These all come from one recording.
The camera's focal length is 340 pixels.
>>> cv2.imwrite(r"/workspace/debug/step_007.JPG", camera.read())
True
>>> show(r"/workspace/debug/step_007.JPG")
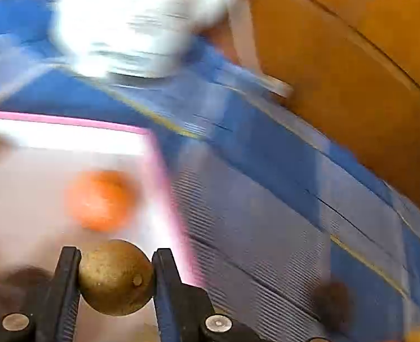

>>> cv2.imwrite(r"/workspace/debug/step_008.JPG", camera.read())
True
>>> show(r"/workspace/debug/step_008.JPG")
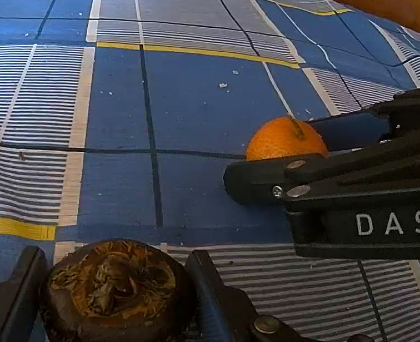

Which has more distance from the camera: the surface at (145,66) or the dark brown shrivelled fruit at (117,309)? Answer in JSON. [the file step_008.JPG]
{"estimate": "surface at (145,66)"}
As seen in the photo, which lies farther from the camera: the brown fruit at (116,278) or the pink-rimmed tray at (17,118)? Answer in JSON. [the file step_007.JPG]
{"estimate": "pink-rimmed tray"}
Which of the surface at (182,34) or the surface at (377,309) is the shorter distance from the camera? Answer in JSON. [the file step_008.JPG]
{"estimate": "surface at (377,309)"}
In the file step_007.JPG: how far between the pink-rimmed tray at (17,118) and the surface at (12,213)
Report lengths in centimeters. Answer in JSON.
{"estimate_cm": 7.0}
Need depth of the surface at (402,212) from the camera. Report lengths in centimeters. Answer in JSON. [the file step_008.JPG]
{"estimate_cm": 7.3}
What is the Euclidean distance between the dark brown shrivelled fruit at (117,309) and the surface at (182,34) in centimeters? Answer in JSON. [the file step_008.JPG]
{"estimate_cm": 23.1}
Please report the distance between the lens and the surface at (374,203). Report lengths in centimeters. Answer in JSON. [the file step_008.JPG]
{"estimate_cm": 7.8}
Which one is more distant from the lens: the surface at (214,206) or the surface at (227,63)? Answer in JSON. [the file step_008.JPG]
{"estimate": "surface at (227,63)"}
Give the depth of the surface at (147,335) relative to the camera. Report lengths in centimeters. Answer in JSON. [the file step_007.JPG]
{"estimate_cm": 15.7}
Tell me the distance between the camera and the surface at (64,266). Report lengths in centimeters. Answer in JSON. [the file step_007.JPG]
{"estimate_cm": 9.4}
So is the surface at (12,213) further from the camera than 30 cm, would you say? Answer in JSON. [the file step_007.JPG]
{"estimate": false}
